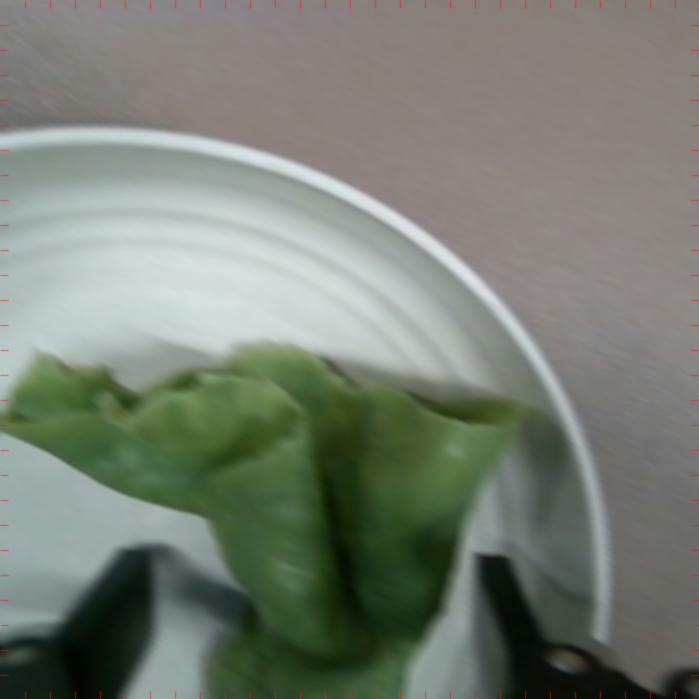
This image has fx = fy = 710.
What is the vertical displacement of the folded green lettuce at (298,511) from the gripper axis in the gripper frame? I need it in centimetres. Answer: 3.2cm up in the wrist view.
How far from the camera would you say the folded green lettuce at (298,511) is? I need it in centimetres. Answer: It's 13.2cm away.
